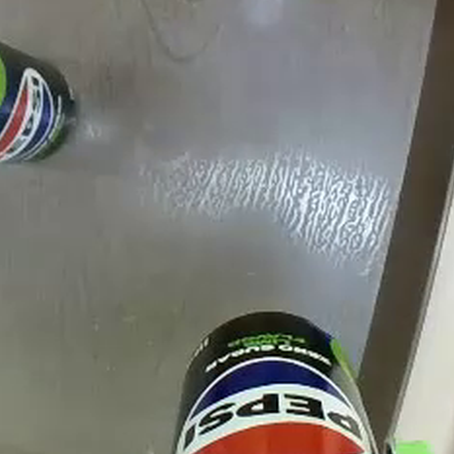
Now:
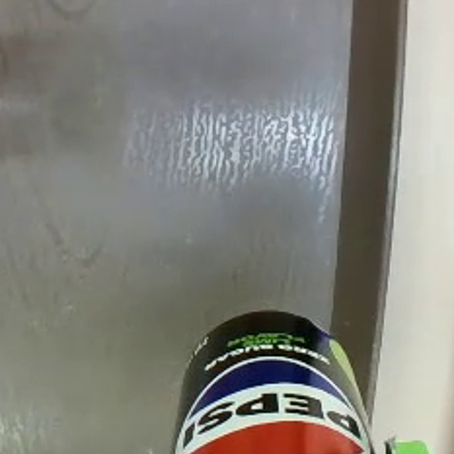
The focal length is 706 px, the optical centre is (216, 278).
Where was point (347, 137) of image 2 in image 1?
[400, 203]
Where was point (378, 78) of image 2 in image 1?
[434, 159]
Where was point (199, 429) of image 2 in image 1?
on the gripper
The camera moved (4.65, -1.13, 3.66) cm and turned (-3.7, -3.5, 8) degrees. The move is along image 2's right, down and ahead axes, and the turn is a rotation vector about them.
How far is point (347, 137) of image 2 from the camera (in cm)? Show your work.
Same point in image 1: (400, 203)
Lens distortion: too large to triangulate
Depth ≈ 28.1 cm
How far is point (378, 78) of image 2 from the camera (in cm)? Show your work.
Same point in image 1: (434, 159)
Lens distortion: too large to triangulate
Depth ≈ 27.0 cm
